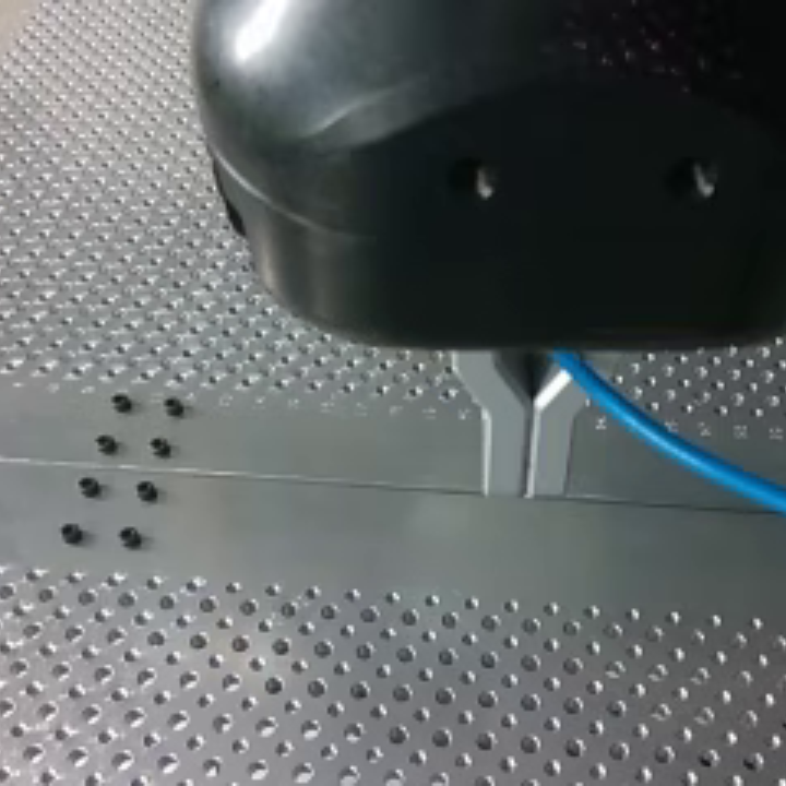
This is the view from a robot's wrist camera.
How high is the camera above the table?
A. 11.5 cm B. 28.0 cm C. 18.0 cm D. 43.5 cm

D. 43.5 cm

